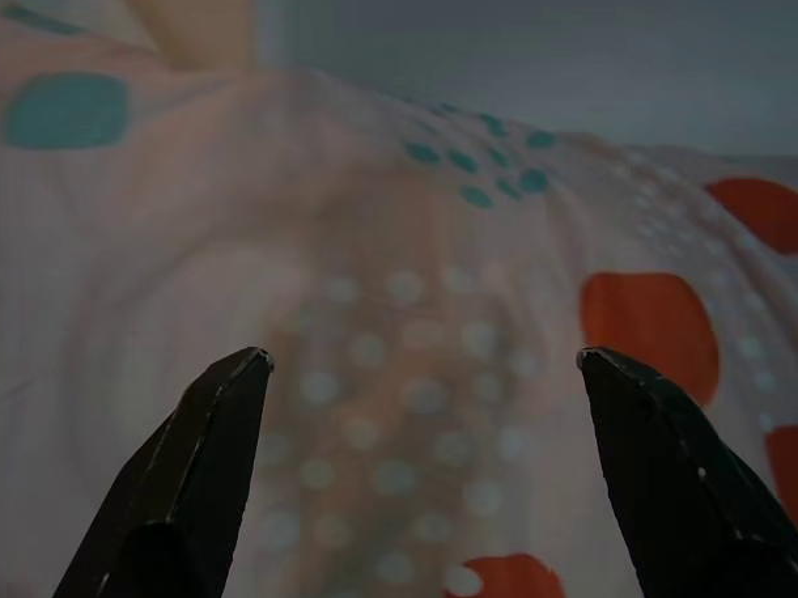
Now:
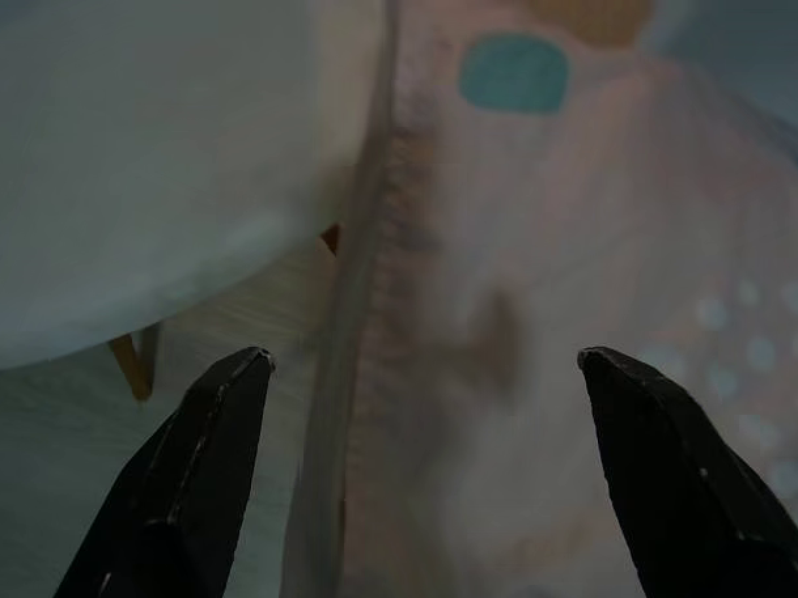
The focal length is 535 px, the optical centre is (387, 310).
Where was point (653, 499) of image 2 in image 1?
on the gripper
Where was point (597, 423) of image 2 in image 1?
on the gripper
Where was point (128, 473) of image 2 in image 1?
on the gripper
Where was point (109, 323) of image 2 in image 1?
out of view
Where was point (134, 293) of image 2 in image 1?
out of view
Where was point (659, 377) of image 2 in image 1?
on the gripper
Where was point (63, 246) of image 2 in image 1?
out of view
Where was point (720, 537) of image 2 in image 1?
on the gripper
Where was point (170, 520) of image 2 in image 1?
on the gripper
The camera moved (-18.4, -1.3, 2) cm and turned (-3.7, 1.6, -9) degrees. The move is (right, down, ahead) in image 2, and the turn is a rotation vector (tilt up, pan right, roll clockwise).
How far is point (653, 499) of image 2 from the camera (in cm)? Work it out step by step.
Same point in image 1: it moves with the camera, so can't triangulate
Depth by eye ~ 8.3 cm
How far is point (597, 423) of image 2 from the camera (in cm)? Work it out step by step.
Same point in image 1: it moves with the camera, so can't triangulate
Depth by eye ~ 10.6 cm
